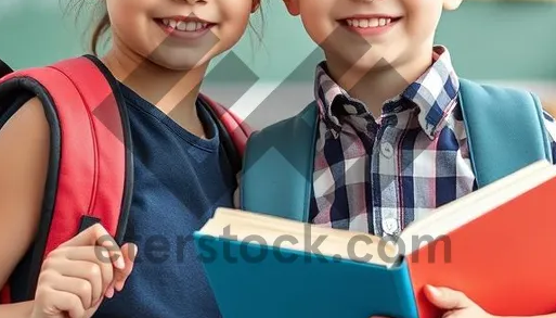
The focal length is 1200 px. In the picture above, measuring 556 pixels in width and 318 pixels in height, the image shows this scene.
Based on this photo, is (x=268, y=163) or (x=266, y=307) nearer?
(x=266, y=307)

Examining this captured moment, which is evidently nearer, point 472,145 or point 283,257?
point 283,257

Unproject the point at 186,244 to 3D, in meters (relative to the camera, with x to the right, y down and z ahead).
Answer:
(-0.09, 0.09, 1.25)

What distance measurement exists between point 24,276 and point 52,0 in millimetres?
3766

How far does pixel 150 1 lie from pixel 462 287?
433 mm

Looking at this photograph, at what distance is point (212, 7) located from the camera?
49.2 inches

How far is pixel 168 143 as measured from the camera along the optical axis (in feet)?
4.21

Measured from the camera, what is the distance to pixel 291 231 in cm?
104

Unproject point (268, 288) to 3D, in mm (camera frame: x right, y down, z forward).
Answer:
(-9, 113, 1060)

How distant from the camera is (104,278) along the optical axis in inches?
42.1

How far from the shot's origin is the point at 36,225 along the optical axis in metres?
1.17

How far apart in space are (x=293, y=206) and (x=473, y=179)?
193 mm

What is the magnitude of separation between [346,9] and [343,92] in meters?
0.10

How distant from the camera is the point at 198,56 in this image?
1270 millimetres

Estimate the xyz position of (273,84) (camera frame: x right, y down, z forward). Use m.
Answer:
(-0.01, -0.11, 1.78)

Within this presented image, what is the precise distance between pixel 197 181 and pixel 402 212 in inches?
8.7

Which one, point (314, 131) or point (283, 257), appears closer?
point (283, 257)

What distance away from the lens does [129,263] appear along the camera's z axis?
42.7 inches

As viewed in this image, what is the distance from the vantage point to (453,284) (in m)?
1.09

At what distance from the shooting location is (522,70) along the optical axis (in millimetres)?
4836

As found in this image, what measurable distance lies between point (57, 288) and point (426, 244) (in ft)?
1.08
